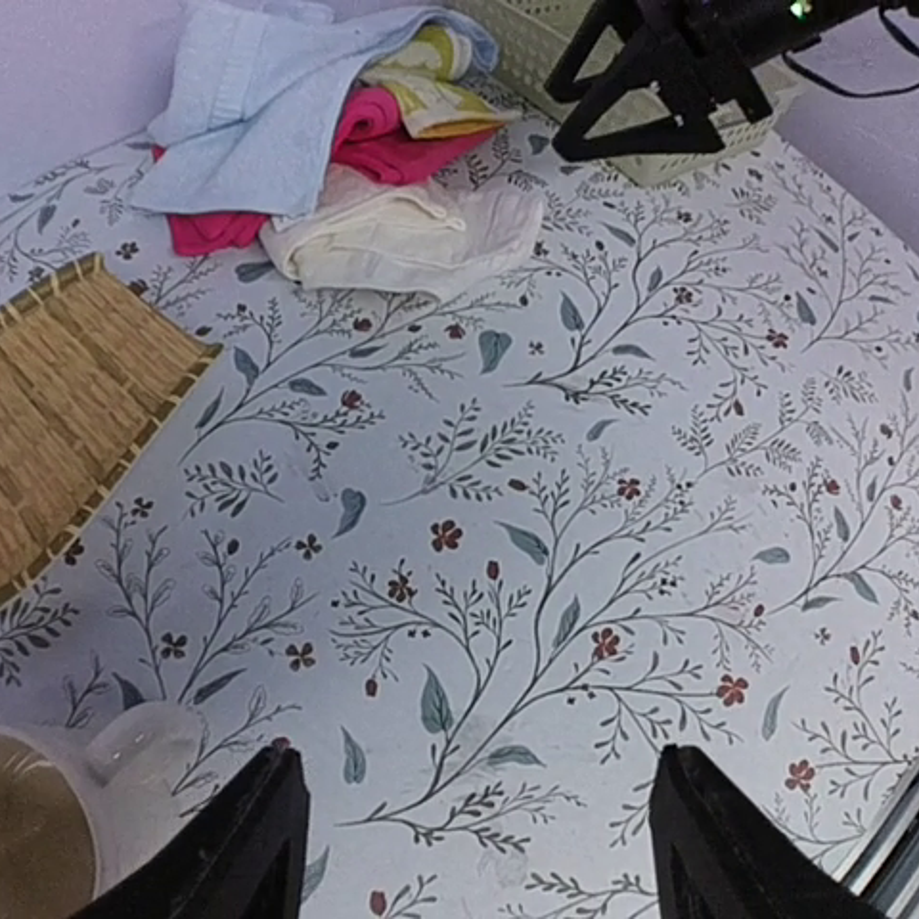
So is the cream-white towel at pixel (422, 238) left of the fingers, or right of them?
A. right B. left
B
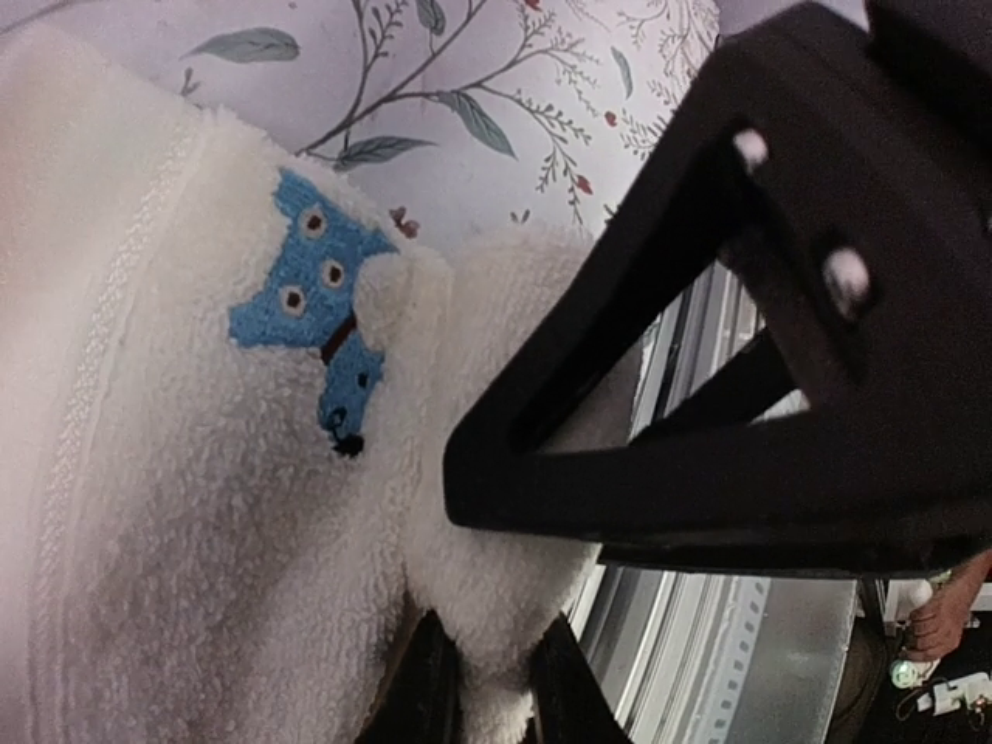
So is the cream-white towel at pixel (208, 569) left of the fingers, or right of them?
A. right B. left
B
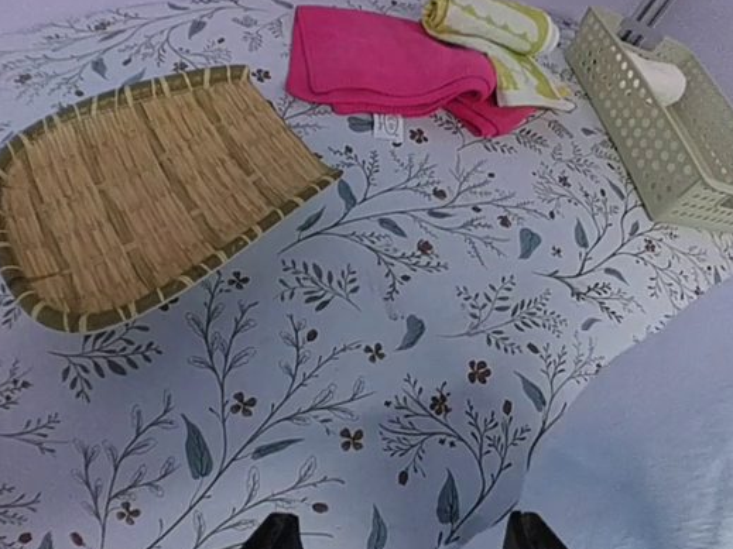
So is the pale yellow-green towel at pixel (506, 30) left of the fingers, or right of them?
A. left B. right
B
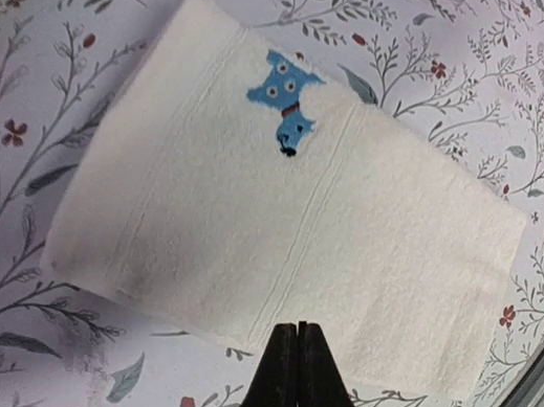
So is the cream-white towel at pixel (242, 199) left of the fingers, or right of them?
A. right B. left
B
